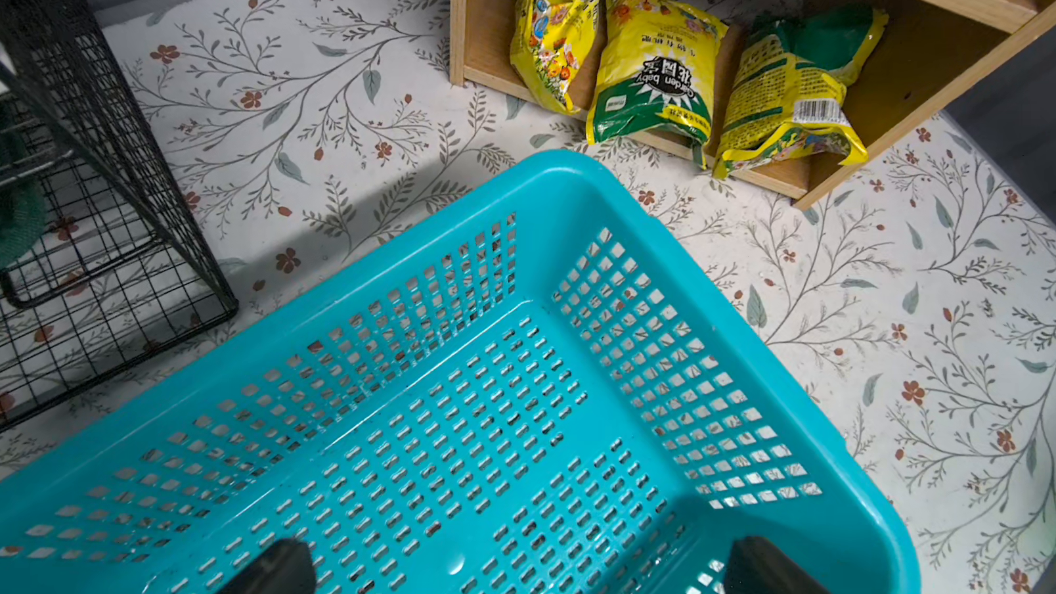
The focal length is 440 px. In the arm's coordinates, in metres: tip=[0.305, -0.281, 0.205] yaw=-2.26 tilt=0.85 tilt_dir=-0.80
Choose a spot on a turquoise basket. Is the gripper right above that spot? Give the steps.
Turquoise basket: pixel (516, 420)
Going straight down, the gripper lands at: (473, 518)
Offset right in the picture ≈ 0.027 m
Offset up in the picture ≈ 0.056 m
Picture right, in the arm's axes = (cos(yaw), sin(yaw)) = (cos(-2.26), sin(-2.26)) = (-0.636, -0.772)
Picture up, in the arm's axes = (-sin(yaw), cos(yaw)) = (0.772, -0.636)
Move = offset right × picture right + offset up × picture up = 0.027 × (-0.636, -0.772) + 0.056 × (0.772, -0.636) = (0.026, -0.056) m
New position = tip + move = (0.305, -0.281) + (0.026, -0.056) = (0.331, -0.337) m
Distance to move = √(0.026² + (-0.056)²) = 0.062 m
Lined up (within 0.02 m)? 0.062 ≥ 0.02, so no
